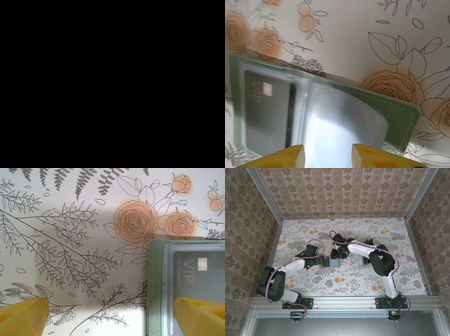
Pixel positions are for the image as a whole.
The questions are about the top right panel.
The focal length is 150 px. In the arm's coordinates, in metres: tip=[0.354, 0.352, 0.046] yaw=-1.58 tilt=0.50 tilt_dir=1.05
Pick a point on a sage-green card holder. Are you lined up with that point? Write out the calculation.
Sage-green card holder: pixel (397, 117)
Spot straight below the gripper: (341, 134)
Error right in the picture ≈ 0.037 m
Error up in the picture ≈ 0.018 m
Picture right, in the arm's axes = (cos(yaw), sin(yaw)) = (cos(-1.58), sin(-1.58)) = (-0.009, -1.000)
Picture up, in the arm's axes = (-sin(yaw), cos(yaw)) = (1.000, -0.009)
Move = error right × picture right + error up × picture up = 0.037 × (-0.009, -1.000) + 0.018 × (1.000, -0.009) = (0.018, -0.037) m
Target = tip + move = (0.354, 0.352) + (0.018, -0.037) = (0.372, 0.315) m
Length of the move = √(0.018² + (-0.037)²) = 0.041 m
Lined up (within 0.02 m)? 0.041 ≥ 0.02, so no
